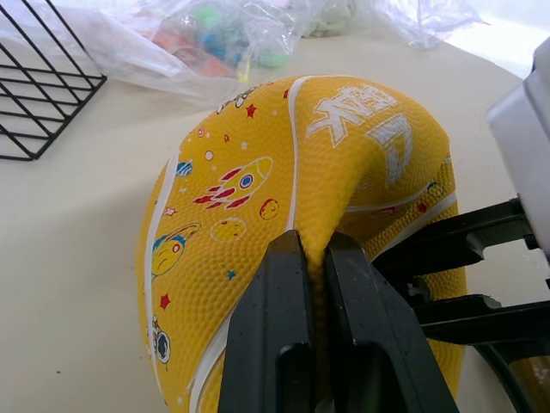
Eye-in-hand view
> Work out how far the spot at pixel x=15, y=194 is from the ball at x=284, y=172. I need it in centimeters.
~23.5 cm
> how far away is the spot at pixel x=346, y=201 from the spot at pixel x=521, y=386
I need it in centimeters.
Estimated: 19.9 cm.
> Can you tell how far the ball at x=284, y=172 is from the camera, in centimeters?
Approximately 11.5 cm.
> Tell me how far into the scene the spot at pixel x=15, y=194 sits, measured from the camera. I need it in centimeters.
The depth is 24.7 cm.
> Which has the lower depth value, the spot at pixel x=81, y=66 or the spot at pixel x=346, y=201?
The spot at pixel x=346, y=201, it seems.
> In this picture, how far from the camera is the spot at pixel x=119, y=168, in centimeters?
Looks like 28.2 cm.
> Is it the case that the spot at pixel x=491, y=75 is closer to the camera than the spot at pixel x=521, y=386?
no
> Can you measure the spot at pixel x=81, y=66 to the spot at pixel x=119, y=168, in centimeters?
About 17.3 cm.
